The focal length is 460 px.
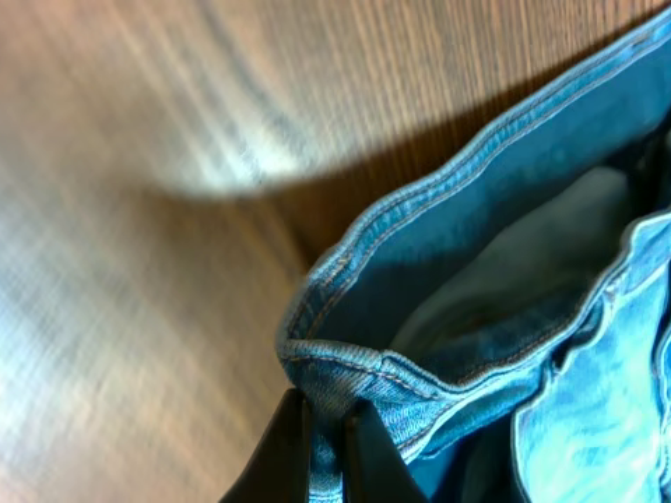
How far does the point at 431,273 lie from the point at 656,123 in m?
0.119

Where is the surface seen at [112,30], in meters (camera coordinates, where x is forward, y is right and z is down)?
(0.102, -0.051, -0.050)

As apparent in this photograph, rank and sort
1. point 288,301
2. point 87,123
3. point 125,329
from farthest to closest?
point 288,301
point 125,329
point 87,123

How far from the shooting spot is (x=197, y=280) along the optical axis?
131mm

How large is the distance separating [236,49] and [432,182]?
0.236 ft

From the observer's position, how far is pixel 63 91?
0.333ft

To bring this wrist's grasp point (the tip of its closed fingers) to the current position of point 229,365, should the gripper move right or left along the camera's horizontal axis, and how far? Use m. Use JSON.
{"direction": "left", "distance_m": 0.032}

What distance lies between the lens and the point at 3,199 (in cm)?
10.3

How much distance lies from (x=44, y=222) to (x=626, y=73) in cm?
20.4

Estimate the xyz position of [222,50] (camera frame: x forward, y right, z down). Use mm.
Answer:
(114, -28, -50)

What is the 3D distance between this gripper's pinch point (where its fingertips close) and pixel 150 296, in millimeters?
62

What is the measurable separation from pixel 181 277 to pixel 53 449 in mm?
62

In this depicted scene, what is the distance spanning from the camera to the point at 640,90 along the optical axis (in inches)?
6.98

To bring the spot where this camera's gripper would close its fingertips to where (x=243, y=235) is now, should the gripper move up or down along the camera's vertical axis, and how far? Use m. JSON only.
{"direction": "up", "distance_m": 0.039}

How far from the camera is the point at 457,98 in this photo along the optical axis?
15.0cm

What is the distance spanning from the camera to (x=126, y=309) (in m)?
0.124

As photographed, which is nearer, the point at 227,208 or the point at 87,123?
the point at 87,123

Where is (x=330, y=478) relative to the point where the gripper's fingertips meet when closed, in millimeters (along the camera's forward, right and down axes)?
(0, 1, 14)

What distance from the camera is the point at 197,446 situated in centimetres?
15.1

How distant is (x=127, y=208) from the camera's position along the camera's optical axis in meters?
0.116

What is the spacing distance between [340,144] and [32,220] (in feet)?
0.273

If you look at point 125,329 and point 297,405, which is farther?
point 125,329

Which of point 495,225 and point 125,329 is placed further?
point 495,225

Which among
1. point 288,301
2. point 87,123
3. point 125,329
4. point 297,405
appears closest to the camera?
point 297,405

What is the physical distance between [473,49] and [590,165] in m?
0.068

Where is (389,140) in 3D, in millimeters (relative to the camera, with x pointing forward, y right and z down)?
(144, 17, -35)

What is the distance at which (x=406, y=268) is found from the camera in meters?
0.142
